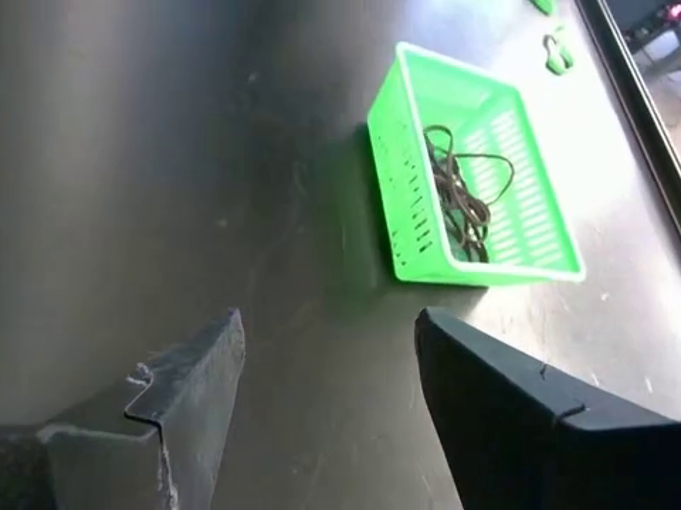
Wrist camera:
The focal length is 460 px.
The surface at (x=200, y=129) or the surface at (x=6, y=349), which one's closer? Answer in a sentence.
Weighing the surface at (x=6, y=349) against the surface at (x=200, y=129) for camera distance, the nearer is the surface at (x=6, y=349).

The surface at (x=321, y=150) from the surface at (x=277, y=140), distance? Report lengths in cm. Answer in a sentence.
Between the surface at (x=321, y=150) and the surface at (x=277, y=140), the distance is 3.1 cm.

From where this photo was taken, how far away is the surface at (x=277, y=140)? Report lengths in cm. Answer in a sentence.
The distance from the camera to the surface at (x=277, y=140) is 28.4 cm.

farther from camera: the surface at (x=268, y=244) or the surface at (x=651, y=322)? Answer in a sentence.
As for the surface at (x=268, y=244) and the surface at (x=651, y=322), the farther away is the surface at (x=651, y=322).

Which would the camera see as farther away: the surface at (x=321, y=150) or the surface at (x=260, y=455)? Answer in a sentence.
Of the surface at (x=321, y=150) and the surface at (x=260, y=455), the one with the larger depth is the surface at (x=321, y=150).

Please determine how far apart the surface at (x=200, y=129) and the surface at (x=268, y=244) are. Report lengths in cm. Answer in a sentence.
A straight line from the surface at (x=200, y=129) to the surface at (x=268, y=244) would be 7.8 cm long.

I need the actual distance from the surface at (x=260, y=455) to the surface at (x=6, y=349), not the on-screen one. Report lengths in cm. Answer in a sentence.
The surface at (x=260, y=455) and the surface at (x=6, y=349) sit about 11.8 cm from each other.

